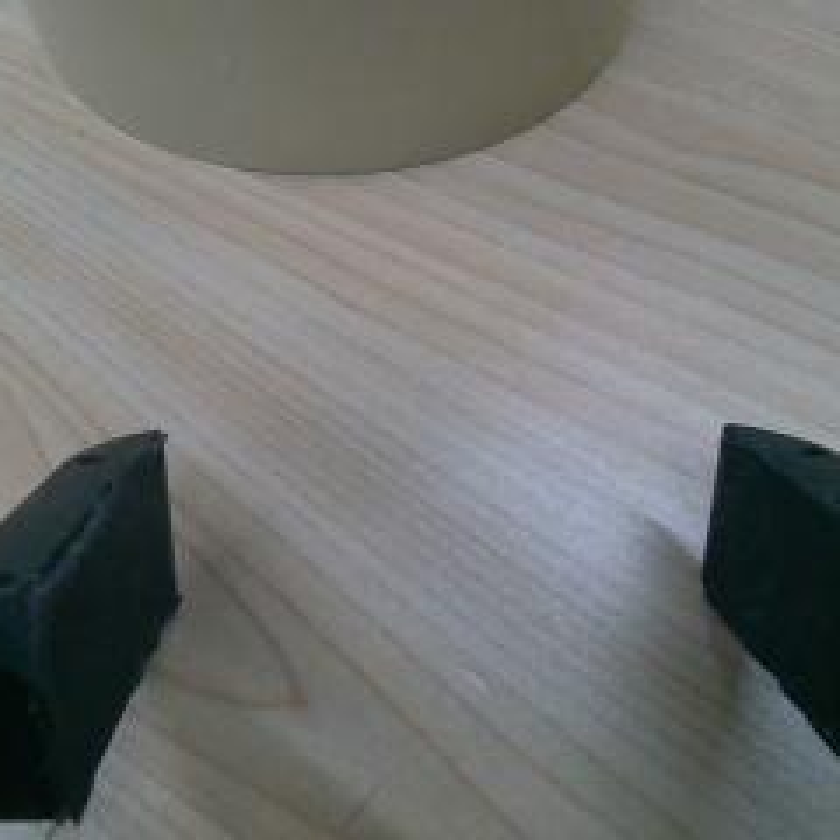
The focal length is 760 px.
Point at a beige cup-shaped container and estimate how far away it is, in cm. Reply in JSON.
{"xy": [281, 85], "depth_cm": 12.4}
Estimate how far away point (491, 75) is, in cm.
13.0
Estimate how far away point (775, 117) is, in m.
0.149
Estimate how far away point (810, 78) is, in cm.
15.4
